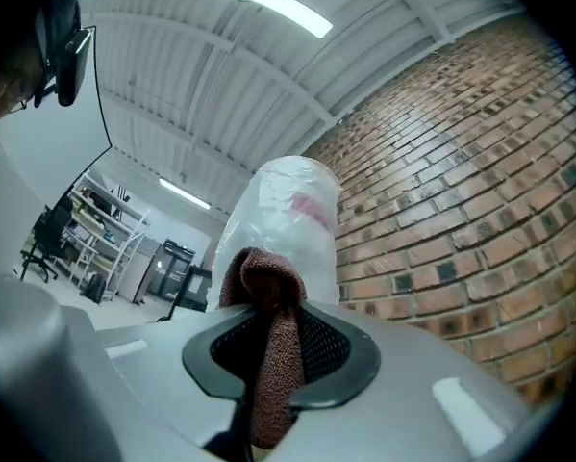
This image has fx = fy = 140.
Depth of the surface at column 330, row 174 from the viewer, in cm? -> 39.6 centimetres
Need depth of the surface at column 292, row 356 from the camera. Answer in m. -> 0.077 metres
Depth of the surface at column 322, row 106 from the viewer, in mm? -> 1361 millimetres
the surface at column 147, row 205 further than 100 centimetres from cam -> Yes
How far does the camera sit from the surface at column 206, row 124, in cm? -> 171.6 centimetres
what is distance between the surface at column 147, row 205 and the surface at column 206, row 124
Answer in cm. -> 288.4 centimetres
